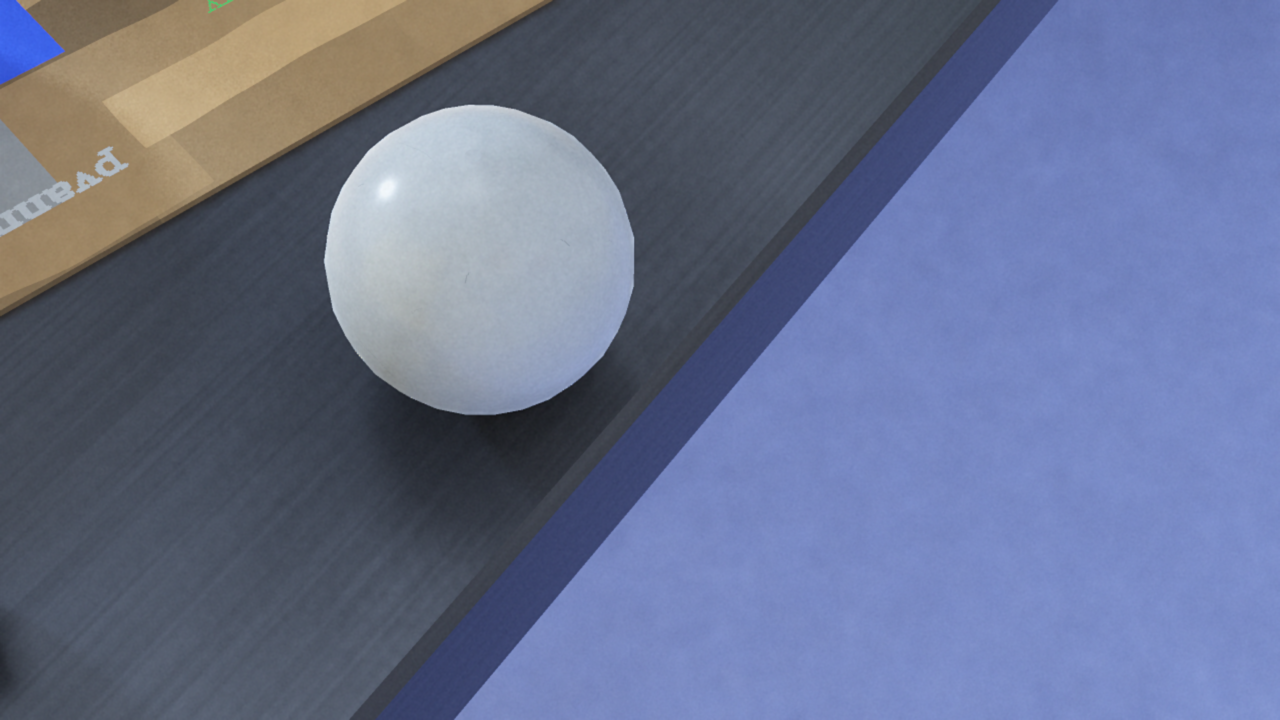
> I want to know how far the ball seen at (480, 259) is from the camera.
A: 22.0 cm
B: 47.2 cm
C: 101.3 cm
A
> depth from camera for the point at (474, 394)
A: 5.6 cm
B: 46.9 cm
C: 23.1 cm
D: 11.3 cm
C
> Depth of the point at (432, 475) from the viewer?
A: 24.6 cm
B: 13.3 cm
A
> depth from camera for the point at (664, 526)
A: 110.5 cm
B: 237.6 cm
A
> How far off is the point at (11, 174) from whoever took this picture?
A: 41.2 cm
B: 27.6 cm
B
> Is the point at (428, 267) more than 42 cm from where the picture was taken?
A: No
B: Yes
A
